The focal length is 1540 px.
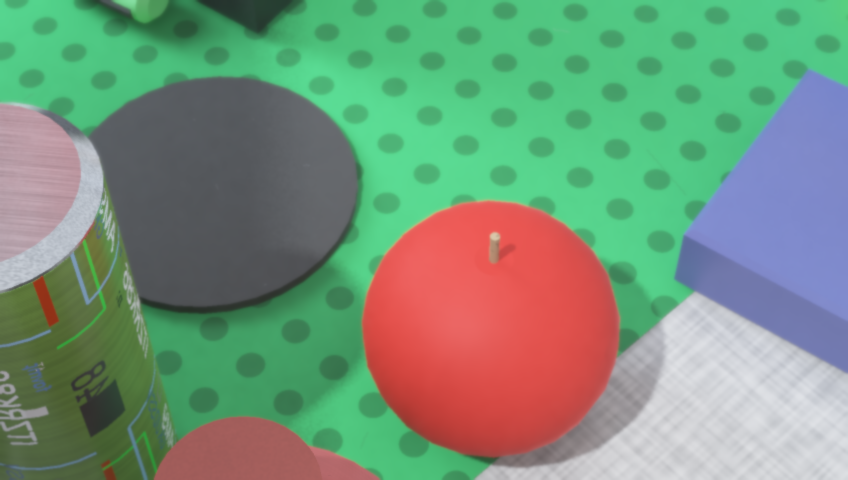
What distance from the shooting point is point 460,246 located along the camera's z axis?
0.402 meters

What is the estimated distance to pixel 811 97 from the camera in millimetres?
481

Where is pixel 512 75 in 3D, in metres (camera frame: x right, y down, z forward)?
(0.030, -0.056, 0.524)

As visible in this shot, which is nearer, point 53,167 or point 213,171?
point 53,167

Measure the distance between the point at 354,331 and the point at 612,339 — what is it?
0.089 m

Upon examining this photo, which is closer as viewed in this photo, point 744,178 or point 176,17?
point 744,178

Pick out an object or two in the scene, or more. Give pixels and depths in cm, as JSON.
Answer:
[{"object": "coaster", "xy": [225, 191], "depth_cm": 49.0}]

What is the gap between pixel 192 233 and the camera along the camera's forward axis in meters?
0.480

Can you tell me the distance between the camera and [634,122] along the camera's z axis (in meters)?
0.511

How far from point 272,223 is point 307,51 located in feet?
0.255

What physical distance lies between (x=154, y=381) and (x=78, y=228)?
7.8cm

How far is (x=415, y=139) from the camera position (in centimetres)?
50.8

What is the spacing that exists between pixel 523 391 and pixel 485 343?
16mm

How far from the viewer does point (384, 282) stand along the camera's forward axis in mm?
409

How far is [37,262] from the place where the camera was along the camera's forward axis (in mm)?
317

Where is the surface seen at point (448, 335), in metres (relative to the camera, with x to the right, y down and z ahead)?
(0.006, 0.024, 0.392)

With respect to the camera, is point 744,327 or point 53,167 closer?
point 53,167

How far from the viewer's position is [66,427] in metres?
0.362
